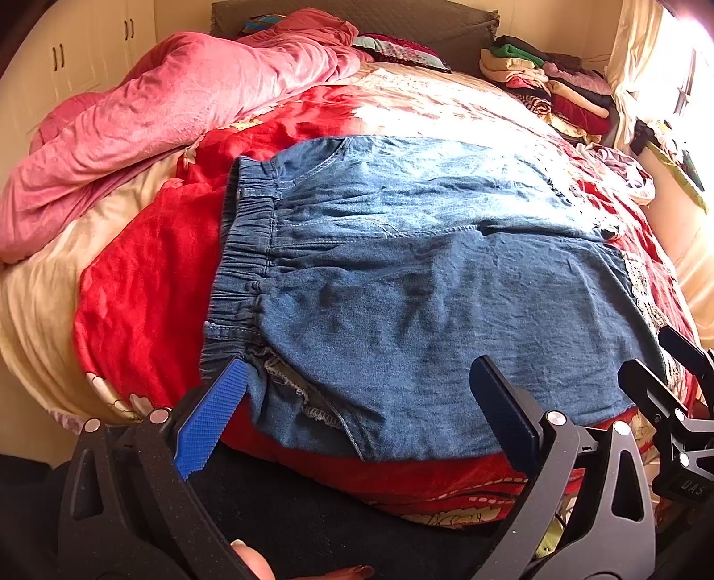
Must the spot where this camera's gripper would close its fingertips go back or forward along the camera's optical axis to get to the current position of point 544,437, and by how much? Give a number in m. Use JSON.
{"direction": "back", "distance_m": 0.071}

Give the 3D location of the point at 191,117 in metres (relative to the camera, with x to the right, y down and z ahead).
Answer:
(-0.258, -0.262, 0.313)

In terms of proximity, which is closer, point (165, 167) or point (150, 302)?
point (150, 302)

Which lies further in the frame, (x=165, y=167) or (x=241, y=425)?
(x=165, y=167)

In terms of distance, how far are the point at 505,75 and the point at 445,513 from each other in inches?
77.14

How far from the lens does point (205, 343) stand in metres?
0.151

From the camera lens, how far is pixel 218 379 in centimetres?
8.6

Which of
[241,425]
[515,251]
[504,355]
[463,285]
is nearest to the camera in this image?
[241,425]

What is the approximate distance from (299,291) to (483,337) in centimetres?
12.9

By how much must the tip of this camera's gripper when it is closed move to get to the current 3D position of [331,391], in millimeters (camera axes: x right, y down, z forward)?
(-13, 20, 4)

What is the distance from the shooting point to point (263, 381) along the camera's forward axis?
0.460ft

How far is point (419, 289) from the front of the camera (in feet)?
0.587

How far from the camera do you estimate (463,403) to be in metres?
0.149

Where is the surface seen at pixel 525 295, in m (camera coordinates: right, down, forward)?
(0.138, 0.008, 0.194)

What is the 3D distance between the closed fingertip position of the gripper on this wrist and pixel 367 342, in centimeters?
2.9

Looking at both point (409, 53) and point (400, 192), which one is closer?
point (400, 192)

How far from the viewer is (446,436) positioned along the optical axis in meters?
0.137

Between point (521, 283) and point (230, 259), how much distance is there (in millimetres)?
226

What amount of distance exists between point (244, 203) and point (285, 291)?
10.0cm

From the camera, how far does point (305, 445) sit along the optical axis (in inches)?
5.16

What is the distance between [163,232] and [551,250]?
0.382 meters

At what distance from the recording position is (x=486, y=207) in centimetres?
24.2

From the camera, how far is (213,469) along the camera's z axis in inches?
5.06

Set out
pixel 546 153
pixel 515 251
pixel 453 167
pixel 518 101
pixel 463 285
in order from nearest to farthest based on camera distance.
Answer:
pixel 463 285, pixel 515 251, pixel 453 167, pixel 546 153, pixel 518 101

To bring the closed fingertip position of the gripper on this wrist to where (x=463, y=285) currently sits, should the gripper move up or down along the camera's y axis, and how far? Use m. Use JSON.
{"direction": "up", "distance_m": 0.034}

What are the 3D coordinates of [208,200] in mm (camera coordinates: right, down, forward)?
(-150, -85, 240)

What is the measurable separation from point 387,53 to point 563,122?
3.833 feet
